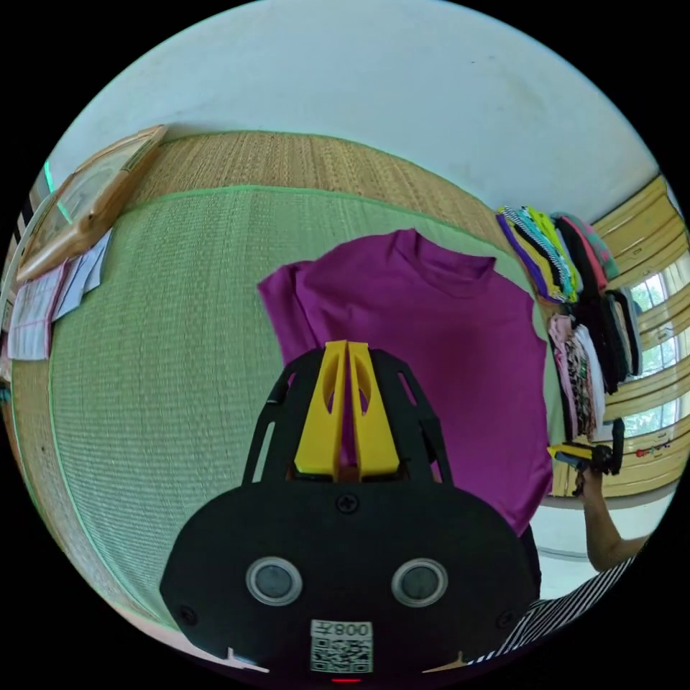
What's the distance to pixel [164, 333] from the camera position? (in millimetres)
Estimated at 165 millimetres.
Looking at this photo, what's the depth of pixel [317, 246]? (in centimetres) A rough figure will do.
About 25 centimetres from the camera.
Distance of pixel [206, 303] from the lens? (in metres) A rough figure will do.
It's roughly 0.19 metres from the lens.
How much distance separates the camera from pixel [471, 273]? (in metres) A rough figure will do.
It's roughly 0.34 metres from the lens.
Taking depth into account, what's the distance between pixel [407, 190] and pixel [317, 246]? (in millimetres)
Around 306 millimetres, point to point.
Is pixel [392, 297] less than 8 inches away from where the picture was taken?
no
